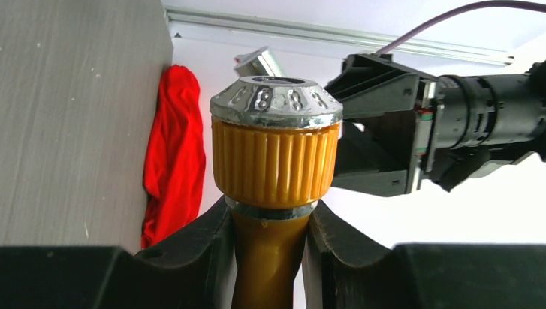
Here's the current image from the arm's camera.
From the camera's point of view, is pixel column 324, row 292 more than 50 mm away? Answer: Yes
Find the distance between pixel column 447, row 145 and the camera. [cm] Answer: Maybe 24.9 cm.
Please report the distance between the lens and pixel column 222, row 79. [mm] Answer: Somewhere near 806 mm.
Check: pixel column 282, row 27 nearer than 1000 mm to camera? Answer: Yes
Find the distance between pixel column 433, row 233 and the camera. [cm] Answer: Approximately 82.1 cm.
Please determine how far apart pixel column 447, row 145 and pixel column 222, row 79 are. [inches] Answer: Best guess: 25.2 in.
